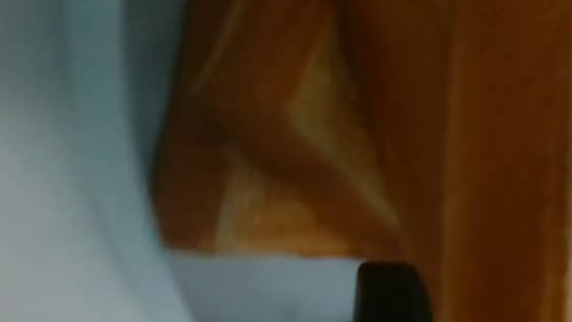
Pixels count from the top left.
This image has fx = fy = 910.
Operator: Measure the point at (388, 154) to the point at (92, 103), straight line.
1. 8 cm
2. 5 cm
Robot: 2
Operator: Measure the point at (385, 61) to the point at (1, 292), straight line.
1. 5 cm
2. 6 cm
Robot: 2
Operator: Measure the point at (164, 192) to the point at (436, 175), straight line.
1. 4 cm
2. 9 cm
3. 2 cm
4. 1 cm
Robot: 1
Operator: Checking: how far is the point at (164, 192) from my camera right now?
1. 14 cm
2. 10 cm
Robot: 1
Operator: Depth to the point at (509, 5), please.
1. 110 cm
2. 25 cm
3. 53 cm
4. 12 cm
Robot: 4
